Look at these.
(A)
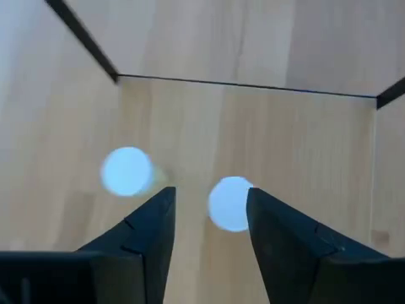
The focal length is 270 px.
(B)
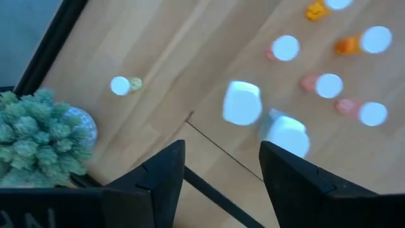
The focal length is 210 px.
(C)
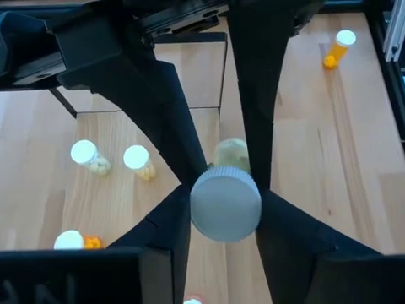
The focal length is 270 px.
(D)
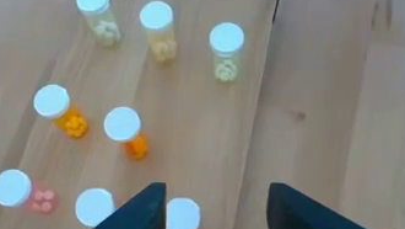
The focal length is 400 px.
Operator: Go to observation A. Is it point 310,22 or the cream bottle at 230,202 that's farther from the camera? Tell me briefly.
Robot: Point 310,22 is deeper.
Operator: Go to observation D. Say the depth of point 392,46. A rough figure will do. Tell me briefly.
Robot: About 43 cm.
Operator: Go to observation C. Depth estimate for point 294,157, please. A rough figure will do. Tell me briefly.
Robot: Close to 40 cm.
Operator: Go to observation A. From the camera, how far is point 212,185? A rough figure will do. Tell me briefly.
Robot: The camera is 20 cm from point 212,185.
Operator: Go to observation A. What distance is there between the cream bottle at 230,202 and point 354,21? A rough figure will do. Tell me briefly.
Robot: 24 cm or so.
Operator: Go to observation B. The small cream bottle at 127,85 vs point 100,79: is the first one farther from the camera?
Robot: no
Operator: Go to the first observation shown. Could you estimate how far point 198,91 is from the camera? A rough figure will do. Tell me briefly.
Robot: It's about 22 cm away.
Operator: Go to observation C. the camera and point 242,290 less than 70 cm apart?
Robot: yes
